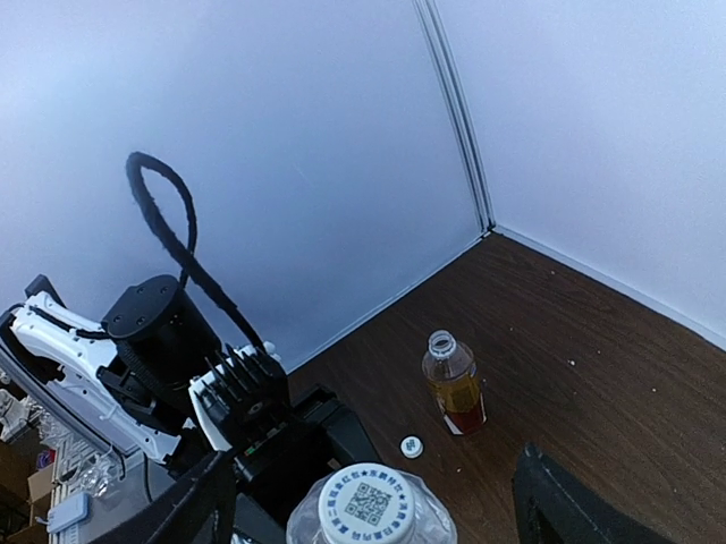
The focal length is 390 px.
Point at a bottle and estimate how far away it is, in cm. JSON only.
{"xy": [449, 365], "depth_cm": 42.9}
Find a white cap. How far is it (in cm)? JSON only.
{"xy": [366, 499], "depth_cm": 10.0}
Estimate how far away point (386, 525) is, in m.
0.094
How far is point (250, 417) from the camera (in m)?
0.150
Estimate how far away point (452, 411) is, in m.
0.465
